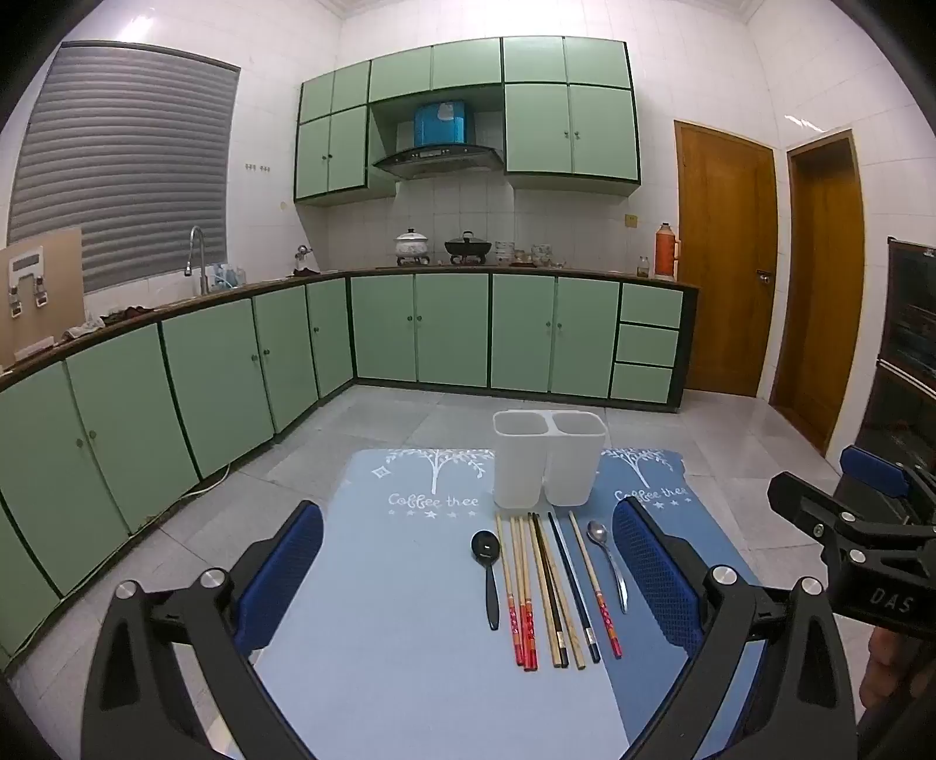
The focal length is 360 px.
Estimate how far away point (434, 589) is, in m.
0.359
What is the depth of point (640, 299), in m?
1.768
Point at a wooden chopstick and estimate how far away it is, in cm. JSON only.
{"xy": [515, 634], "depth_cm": 29.9}
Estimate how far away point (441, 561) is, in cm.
39.9
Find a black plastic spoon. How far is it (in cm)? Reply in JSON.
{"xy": [485, 547], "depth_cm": 40.6}
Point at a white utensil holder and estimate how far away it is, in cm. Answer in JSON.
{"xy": [560, 444], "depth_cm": 45.0}
